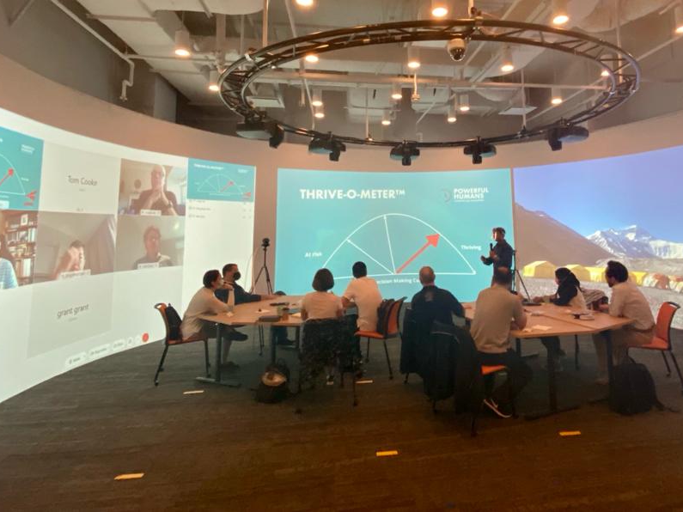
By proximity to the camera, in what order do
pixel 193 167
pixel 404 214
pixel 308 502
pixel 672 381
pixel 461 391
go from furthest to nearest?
pixel 404 214 → pixel 193 167 → pixel 672 381 → pixel 461 391 → pixel 308 502

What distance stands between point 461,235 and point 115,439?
6720 millimetres

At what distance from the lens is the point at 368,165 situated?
7.61 m

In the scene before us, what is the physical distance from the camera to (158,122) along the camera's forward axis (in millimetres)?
5923

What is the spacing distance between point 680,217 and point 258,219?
7.76 m

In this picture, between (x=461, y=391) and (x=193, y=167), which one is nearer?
(x=461, y=391)

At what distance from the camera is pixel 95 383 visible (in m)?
4.39

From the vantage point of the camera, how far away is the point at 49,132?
4.47 metres

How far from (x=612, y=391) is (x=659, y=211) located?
4608 millimetres

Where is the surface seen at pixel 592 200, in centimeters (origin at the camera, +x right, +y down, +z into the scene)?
(513, -113, 648)

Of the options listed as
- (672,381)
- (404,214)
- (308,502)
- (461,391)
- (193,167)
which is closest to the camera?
(308,502)

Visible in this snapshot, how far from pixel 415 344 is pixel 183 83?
670 centimetres

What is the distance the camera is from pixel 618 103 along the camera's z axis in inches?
170

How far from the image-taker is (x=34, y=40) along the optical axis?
15.3 feet

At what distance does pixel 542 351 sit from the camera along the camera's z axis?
16.3 ft

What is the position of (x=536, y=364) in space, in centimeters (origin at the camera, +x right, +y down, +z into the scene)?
(271, 150, 448)

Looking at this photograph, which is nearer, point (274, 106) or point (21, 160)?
point (21, 160)

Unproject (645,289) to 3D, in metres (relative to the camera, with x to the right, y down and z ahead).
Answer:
(5.89, 0.64, 6.04)

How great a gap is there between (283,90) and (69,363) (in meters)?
6.49

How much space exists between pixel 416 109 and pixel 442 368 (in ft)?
21.2

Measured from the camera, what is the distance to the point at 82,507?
2.33 metres

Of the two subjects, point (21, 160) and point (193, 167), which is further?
point (193, 167)

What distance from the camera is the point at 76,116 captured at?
189 inches
